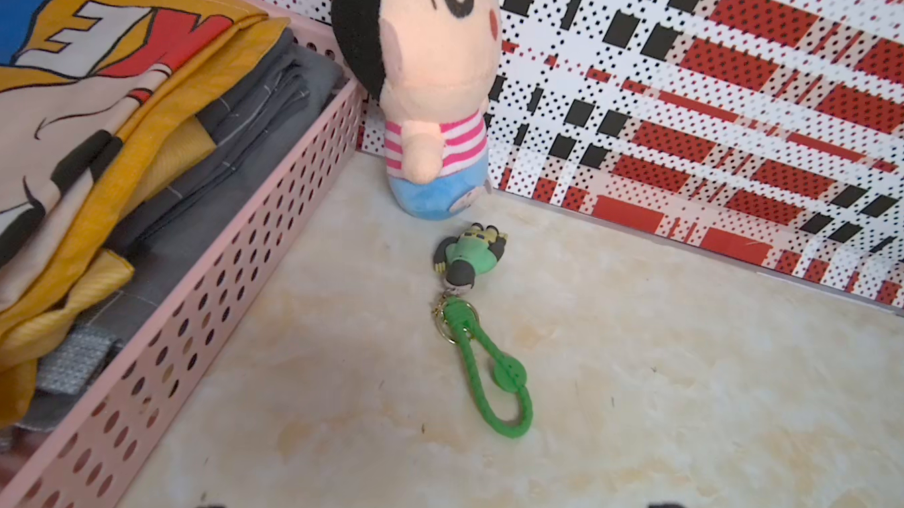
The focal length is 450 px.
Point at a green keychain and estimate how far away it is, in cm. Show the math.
Location: (470, 254)
Edges: (464, 233), (493, 429)
Size in the image = sqrt((493 - 464)**2 + (429 - 233)**2) = 198 px
Actual size ~ 13.0 cm
Distance from the camera = focal length * actual size / size in the image = 450 * 13.0 / 198 = 29.5 cm
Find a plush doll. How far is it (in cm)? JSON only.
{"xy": [416, 3], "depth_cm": 24.3}
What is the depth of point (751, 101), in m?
0.36
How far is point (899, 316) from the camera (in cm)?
43.4
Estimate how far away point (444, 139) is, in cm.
30.3
